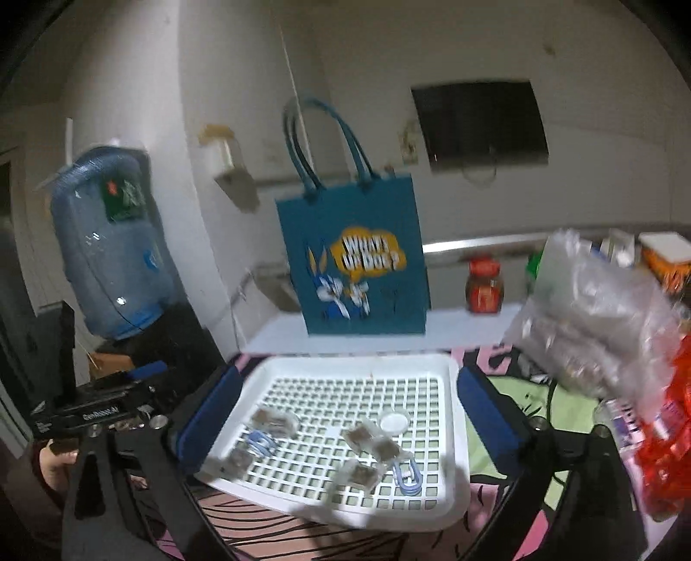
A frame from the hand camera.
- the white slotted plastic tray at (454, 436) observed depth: 23.2 centimetres
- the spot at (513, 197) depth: 129.0 centimetres
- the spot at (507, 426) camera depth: 6.5 centimetres
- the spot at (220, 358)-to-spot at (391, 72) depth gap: 54.1 centimetres
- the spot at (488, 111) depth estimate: 107.3 centimetres
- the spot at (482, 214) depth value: 139.9 centimetres
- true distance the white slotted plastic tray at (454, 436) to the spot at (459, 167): 149.6 centimetres
